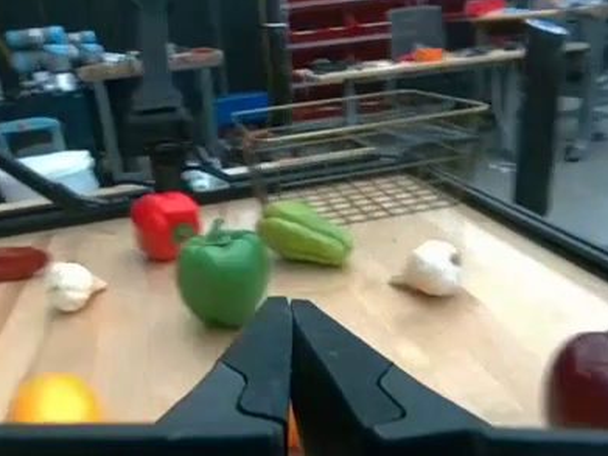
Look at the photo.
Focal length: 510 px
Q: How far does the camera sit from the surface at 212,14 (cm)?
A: Around 397.6 centimeters
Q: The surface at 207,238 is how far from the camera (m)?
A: Around 0.422 meters
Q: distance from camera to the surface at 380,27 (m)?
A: Around 4.205 meters
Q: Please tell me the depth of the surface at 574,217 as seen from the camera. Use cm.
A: Around 282.7 centimeters
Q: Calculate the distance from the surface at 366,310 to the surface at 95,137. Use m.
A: Around 2.643 meters
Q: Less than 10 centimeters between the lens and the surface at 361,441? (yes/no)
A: Yes
